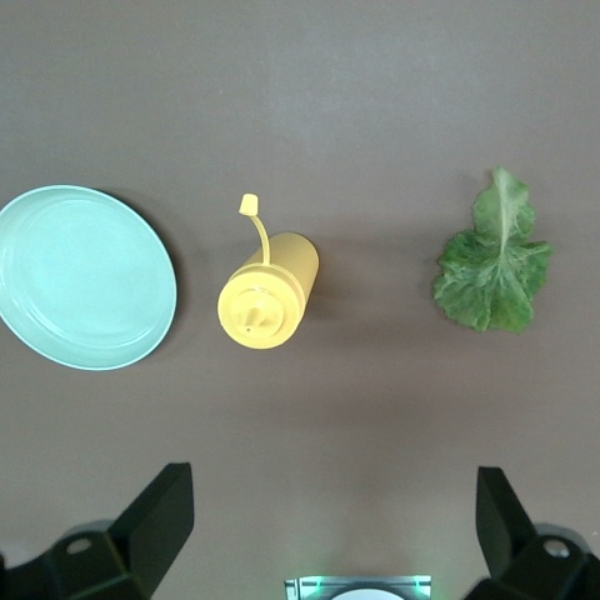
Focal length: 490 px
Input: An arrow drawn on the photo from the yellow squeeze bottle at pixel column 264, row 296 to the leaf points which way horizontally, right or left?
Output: Right.
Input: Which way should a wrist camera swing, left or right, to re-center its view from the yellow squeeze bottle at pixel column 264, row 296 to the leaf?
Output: Right.
